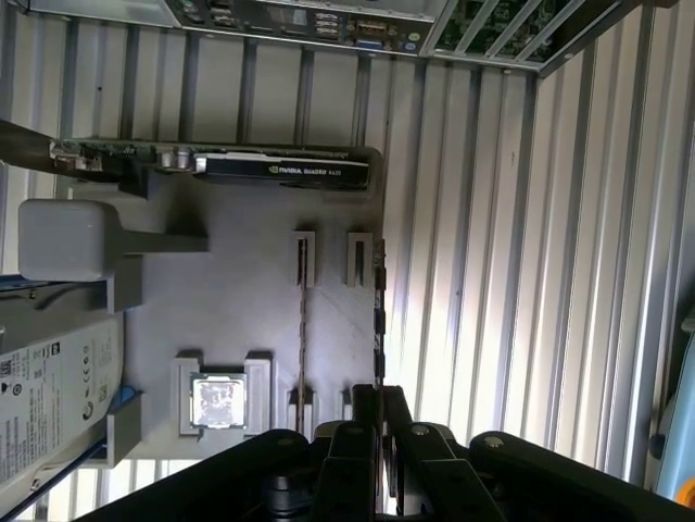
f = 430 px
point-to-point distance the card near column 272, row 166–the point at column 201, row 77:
120 millimeters
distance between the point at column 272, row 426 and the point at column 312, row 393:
34 millimeters
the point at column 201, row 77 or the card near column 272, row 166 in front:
the card near column 272, row 166
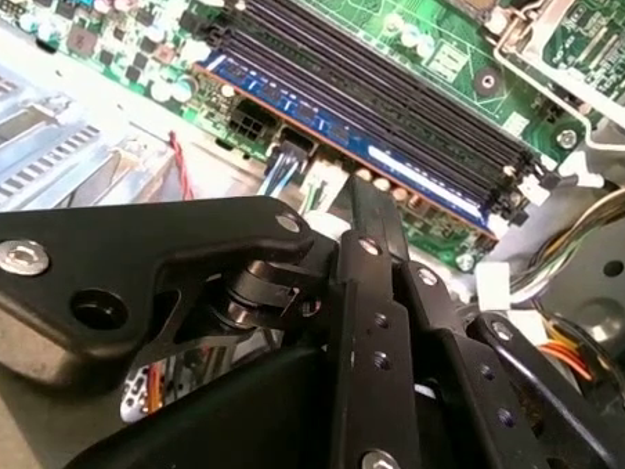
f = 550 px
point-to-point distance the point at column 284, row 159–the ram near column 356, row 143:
30 millimeters
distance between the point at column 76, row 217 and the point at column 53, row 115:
168 millimeters
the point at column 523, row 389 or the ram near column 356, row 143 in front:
the point at column 523, row 389
